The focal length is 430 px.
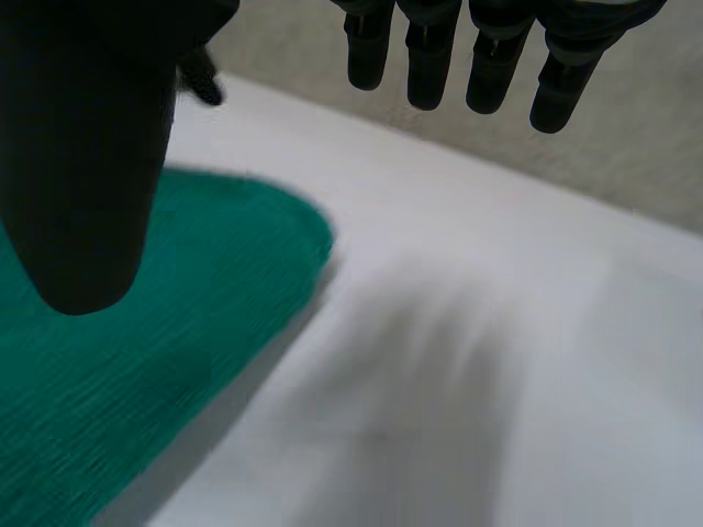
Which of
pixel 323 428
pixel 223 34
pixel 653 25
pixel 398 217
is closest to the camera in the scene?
pixel 323 428

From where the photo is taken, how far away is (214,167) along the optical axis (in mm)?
396

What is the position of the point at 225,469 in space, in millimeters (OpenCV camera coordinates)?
(-45, 77, 159)

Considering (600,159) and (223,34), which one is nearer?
(600,159)

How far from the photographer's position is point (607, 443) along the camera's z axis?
202 mm

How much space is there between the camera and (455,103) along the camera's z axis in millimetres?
600

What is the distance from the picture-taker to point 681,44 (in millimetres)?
458

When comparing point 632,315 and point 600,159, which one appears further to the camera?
point 600,159

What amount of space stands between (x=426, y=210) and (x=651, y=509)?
0.275m

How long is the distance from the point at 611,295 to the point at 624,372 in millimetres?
95

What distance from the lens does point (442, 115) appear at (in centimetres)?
61.6

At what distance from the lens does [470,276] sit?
312 millimetres

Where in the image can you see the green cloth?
(144, 351)

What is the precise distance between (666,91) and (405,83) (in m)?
0.316

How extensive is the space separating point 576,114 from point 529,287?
329mm

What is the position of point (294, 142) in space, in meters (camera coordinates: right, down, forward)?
(-0.061, -0.137, 0.502)

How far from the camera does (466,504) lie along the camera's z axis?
6.44 inches

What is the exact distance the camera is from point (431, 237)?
353 millimetres
